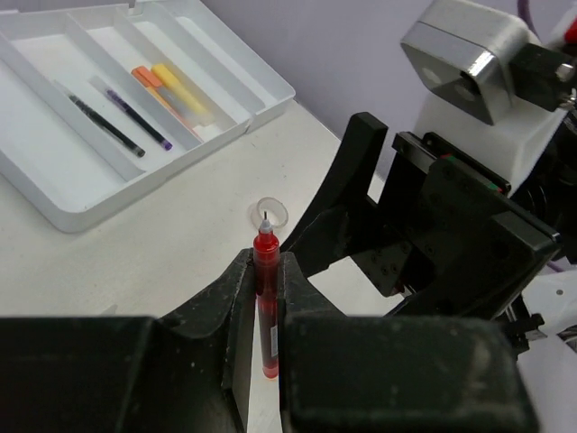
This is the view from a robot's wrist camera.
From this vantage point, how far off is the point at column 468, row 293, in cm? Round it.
14 cm.

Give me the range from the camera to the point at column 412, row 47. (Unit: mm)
141 mm.

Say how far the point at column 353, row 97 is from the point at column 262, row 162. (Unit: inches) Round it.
11 in.

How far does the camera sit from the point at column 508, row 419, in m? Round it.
0.03 m.

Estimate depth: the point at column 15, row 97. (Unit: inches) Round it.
16 in.

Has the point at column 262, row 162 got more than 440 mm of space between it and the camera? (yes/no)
Yes.

